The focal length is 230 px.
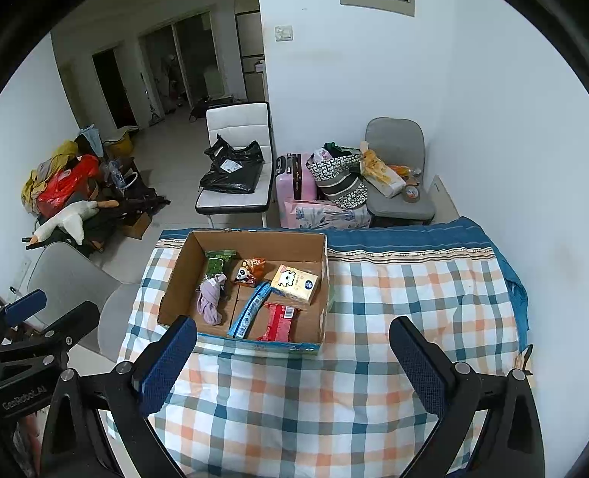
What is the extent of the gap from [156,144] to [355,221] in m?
3.239

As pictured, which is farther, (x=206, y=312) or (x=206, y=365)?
(x=206, y=312)

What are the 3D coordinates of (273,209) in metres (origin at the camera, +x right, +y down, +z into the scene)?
(-0.139, -0.198, 1.542)

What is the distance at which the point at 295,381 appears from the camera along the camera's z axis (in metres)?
0.407

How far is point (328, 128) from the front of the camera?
1.277 metres

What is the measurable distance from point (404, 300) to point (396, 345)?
1.570 ft

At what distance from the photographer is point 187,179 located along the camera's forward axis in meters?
2.176

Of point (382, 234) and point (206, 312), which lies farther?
point (382, 234)

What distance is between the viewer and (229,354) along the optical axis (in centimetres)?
43.1

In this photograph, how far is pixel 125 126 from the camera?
2.757 metres

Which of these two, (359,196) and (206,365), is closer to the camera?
(206,365)

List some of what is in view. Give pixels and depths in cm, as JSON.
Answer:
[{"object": "green pack", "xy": [215, 260], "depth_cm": 54.8}, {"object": "panda snack bag", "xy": [248, 273], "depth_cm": 52.8}, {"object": "yellow tissue pack", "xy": [295, 283], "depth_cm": 50.4}, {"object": "plaid-covered table", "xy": [369, 334], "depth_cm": 46.8}, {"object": "purple sock", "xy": [210, 302], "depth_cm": 47.7}, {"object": "open cardboard box", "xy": [172, 281], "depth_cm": 46.1}]

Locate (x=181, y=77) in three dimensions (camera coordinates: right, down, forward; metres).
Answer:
(-2.333, -3.408, 3.575)

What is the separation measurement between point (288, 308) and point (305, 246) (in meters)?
0.151

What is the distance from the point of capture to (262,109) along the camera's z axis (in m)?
1.188

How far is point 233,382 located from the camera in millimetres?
400

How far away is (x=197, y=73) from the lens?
10.628ft

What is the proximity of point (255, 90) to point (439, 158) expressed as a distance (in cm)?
345.7
